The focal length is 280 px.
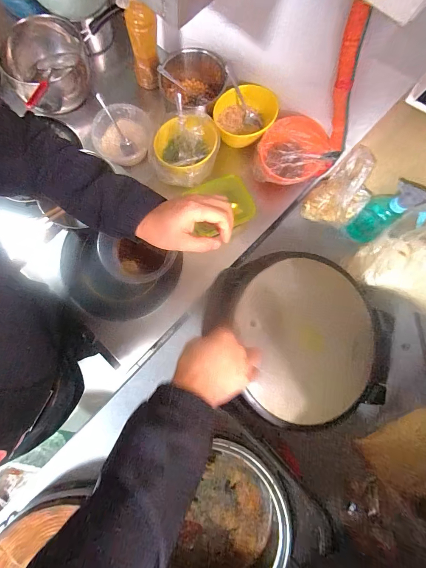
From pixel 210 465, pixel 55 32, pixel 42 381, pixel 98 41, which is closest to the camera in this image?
pixel 42 381

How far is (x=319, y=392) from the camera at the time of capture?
0.522 m

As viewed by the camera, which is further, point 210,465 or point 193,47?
point 193,47

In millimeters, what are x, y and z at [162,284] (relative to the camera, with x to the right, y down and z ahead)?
(-130, -3, 662)

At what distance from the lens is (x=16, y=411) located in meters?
0.341

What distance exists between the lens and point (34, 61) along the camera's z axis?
0.590 metres

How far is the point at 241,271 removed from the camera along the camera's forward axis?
51.8 cm

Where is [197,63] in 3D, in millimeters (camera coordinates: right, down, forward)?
(-46, -532, 644)

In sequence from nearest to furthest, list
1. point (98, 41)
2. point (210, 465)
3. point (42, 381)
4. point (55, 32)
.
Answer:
point (42, 381) < point (210, 465) < point (55, 32) < point (98, 41)

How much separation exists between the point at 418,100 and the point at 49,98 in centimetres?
68.8

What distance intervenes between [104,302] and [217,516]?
44.6cm

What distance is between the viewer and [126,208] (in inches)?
15.38

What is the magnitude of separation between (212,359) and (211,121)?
0.492 metres

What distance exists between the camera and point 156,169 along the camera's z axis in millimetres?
604

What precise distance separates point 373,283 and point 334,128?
0.318 metres

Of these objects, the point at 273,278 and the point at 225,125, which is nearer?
the point at 273,278

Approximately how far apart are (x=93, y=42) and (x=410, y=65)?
701 mm

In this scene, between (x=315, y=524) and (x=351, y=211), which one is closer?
(x=315, y=524)

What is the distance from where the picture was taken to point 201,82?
68.2 cm

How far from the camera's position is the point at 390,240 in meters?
0.609

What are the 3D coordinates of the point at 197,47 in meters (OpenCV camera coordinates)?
(-0.042, -0.541, 0.609)

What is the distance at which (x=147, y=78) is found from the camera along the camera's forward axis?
0.644 metres

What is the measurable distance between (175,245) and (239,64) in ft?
1.647
